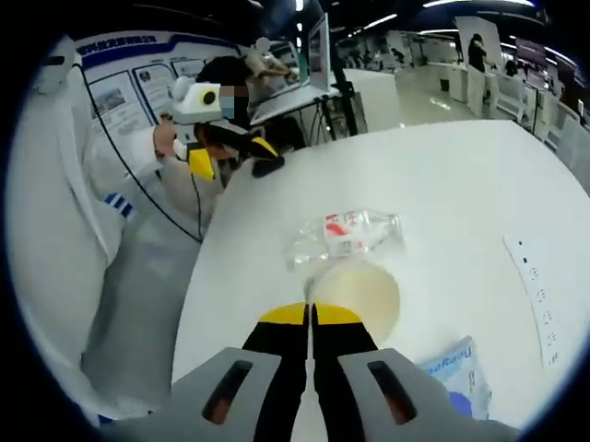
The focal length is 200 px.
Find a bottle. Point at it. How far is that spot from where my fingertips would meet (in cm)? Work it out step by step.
Where the fingertips would meet: at (322, 294), depth ~ 12.8 cm
Bottle: at (341, 235), depth ~ 24.6 cm
Ahead = object depth - fingertip depth = 24.6 - 12.8 = 11.8 cm
Right of the fingertips ~ 3.4 cm
Down from the fingertips ~ -2.9 cm
Distance = sqrt(ahead**2 + right**2 + down**2) = sqrt(11.8**2 + 3.4**2 + (-2.9)**2) = 12.6 cm
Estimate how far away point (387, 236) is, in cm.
28.2
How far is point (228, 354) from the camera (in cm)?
5.2
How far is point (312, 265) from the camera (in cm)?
28.8
